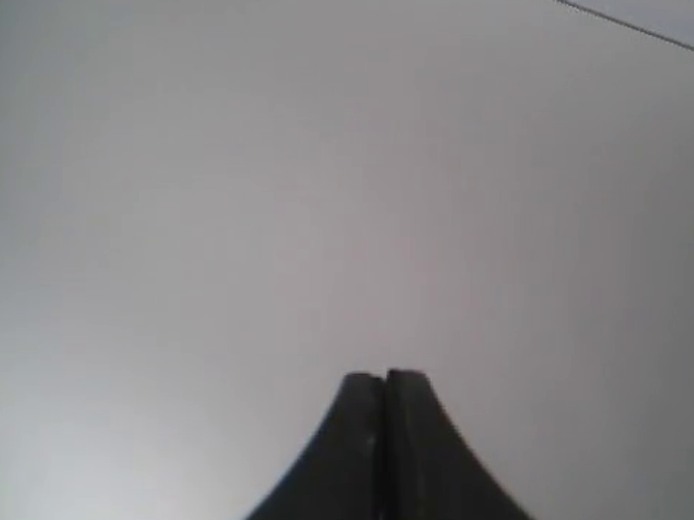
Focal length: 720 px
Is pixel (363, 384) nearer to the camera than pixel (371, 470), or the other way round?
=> Pixel (371, 470).
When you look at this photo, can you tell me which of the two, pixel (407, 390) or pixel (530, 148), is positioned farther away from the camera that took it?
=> Pixel (530, 148).
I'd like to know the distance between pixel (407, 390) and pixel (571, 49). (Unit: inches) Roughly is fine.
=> 33 inches.
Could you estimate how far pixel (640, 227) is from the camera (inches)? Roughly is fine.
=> 31 inches.
